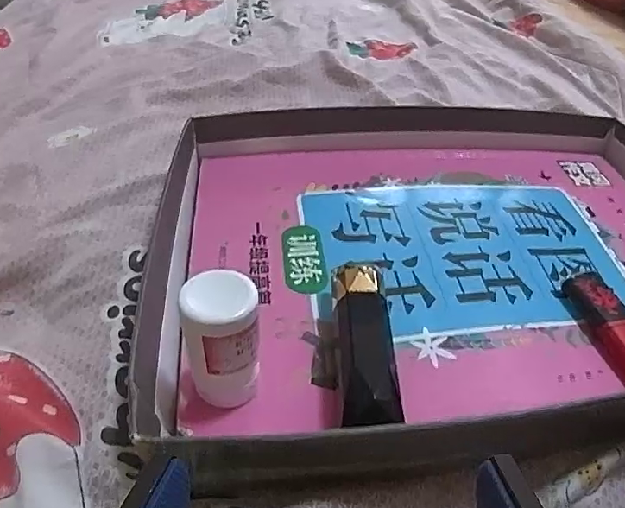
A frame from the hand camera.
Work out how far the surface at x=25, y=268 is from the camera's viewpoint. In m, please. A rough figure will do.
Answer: 0.25 metres
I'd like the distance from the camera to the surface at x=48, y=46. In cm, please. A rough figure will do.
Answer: 53 centimetres
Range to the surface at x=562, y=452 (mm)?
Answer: 177 millimetres
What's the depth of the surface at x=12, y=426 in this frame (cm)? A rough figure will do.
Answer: 17 centimetres
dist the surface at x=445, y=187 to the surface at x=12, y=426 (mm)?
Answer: 260 millimetres
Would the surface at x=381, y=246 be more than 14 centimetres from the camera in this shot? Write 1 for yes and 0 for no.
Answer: 1
